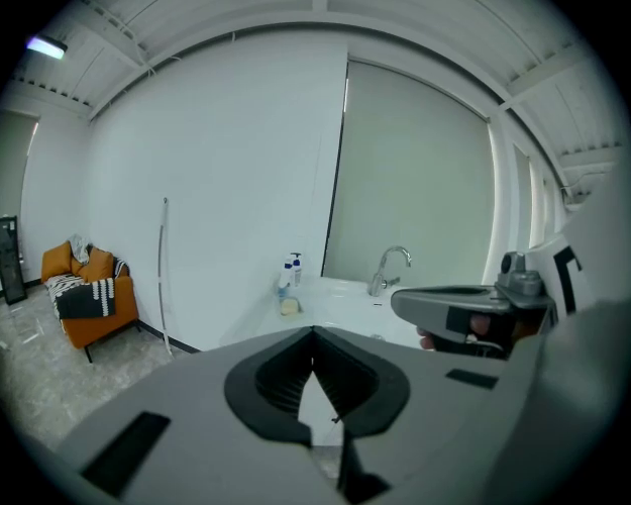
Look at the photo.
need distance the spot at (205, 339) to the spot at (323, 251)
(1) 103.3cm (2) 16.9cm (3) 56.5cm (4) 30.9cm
(1) 103.3cm
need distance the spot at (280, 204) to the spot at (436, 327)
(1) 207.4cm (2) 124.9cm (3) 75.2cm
(3) 75.2cm
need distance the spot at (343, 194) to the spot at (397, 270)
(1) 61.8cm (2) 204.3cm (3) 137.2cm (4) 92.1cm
(1) 61.8cm
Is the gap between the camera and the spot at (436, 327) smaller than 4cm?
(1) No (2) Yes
(1) No
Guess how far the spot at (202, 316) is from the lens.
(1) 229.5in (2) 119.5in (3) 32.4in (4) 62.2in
(3) 32.4in
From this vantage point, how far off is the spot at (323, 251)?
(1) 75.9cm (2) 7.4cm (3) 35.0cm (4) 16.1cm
(1) 75.9cm
